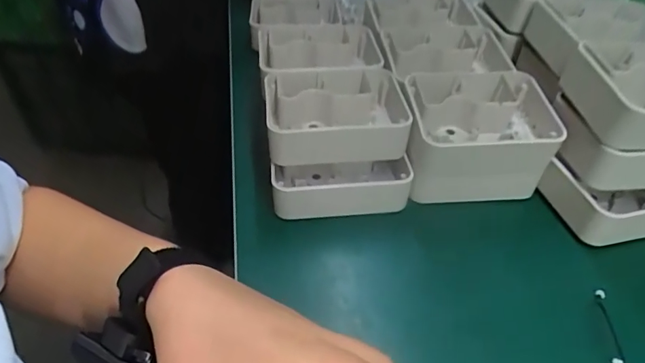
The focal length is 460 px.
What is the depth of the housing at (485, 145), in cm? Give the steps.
Edge pixels: (409, 134), (566, 134)
Actual span: about 15.4 cm
Apparent span = 566 - 409 = 157 px
Distance from the camera = focal length * actual span / apparent span = 460 * 15.4 / 157 = 45.1 cm
